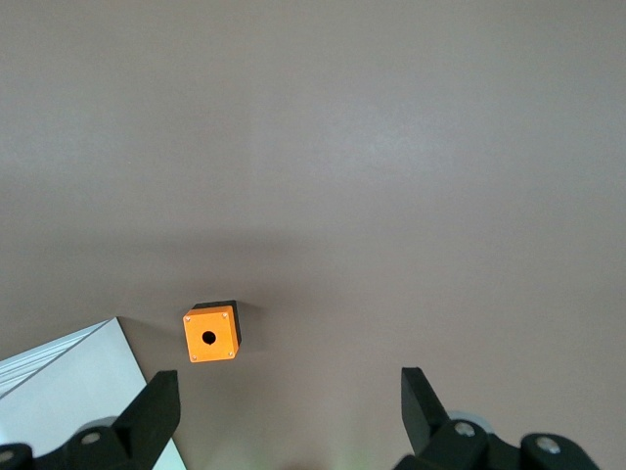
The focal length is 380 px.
Query: What distance is the surface at (28, 325) from the camera at? In millimetres, please. Just the number.
Result: 651
Query: I need to know: is the surface at (235, 362) over 980 millimetres from the camera? Reply YES or NO.
Result: NO.
Query: Is the surface at (475, 153) in front of the surface at (487, 435), as seen from the camera? Reply YES or NO.
Result: NO.
Query: distance camera the surface at (192, 329)
In millimetres, please. Just the number.
Result: 588
Query: Distance of the surface at (436, 326) from the lens? In millimetres, please. Just the number.
Result: 651
Query: the depth at the surface at (265, 40)? In millimetres, please. Just the number.
Result: 585
Query: In the actual world, the surface at (436, 326) is how far from the surface at (487, 435)? In millimetres, please. Just the number.
Result: 582
Query: What is the true 3D distance from the surface at (28, 325) to the surface at (475, 153)? In millimetres, please. Just the number.
Result: 811
